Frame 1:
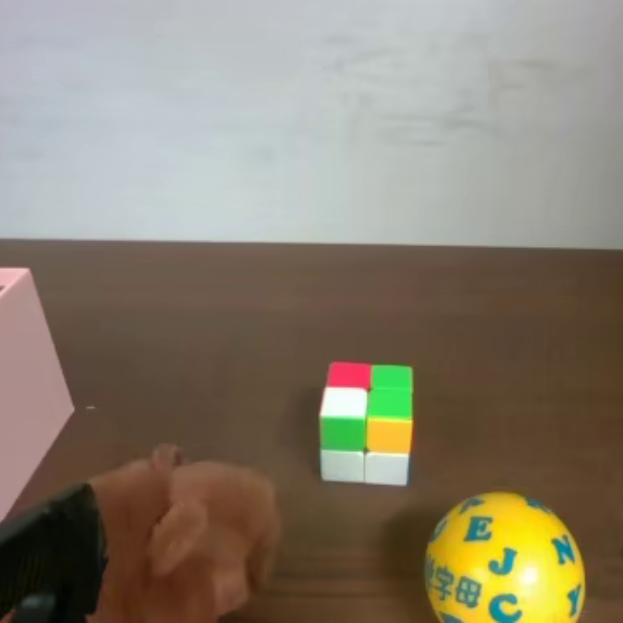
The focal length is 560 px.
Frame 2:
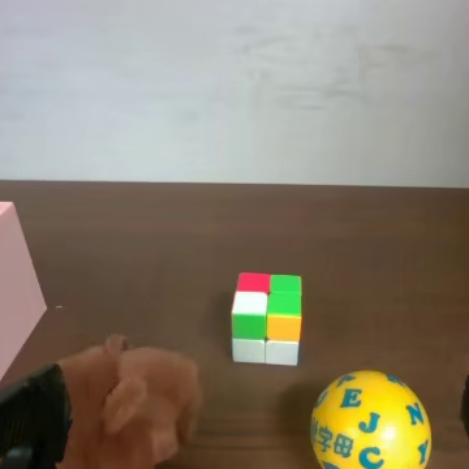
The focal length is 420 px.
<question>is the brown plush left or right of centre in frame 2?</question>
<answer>left</answer>
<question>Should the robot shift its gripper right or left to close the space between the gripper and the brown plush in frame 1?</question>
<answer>left</answer>
